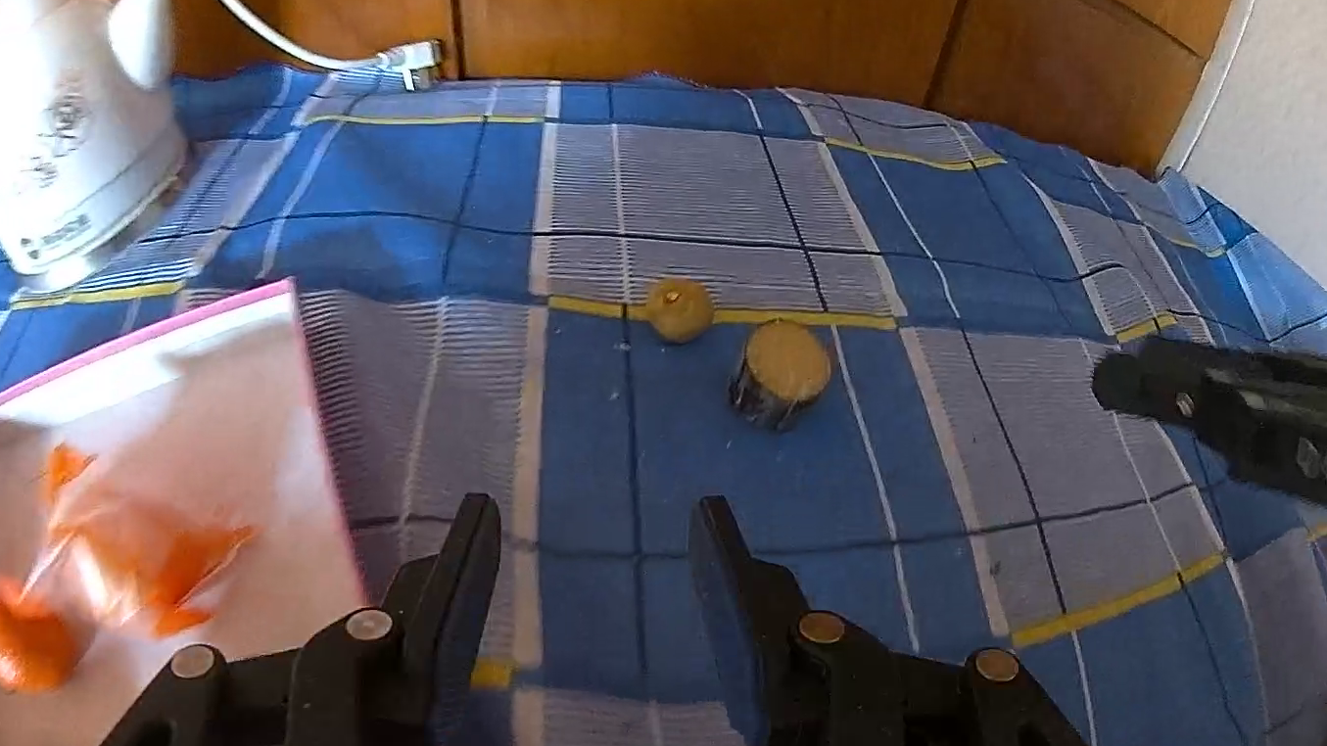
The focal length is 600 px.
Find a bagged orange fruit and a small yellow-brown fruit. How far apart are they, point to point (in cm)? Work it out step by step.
Bagged orange fruit: at (124, 553), depth ~ 12.4 cm
Small yellow-brown fruit: at (680, 312), depth ~ 23.7 cm
Gap across the image ~ 18.0 cm
Depth gap = 23.7 - 12.4 = 11.3 cm
Distance = sqrt(gap across the image**2 + depth gap**2) = sqrt(18.0**2 + 11.3**2) = 21.3 cm
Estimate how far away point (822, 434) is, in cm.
22.2
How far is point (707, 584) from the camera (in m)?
0.10
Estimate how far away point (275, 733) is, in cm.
6.2
